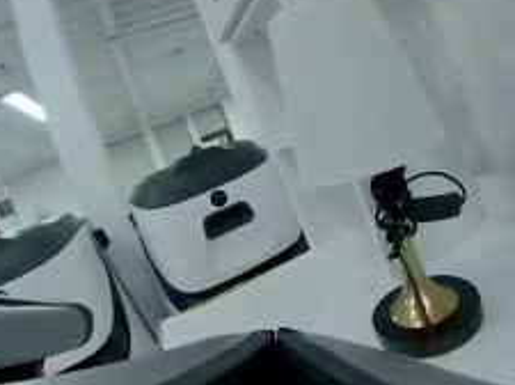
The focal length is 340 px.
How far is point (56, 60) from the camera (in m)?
1.650
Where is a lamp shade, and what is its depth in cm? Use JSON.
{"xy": [358, 111], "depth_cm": 29.6}
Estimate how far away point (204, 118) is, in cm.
363.7
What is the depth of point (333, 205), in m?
0.770
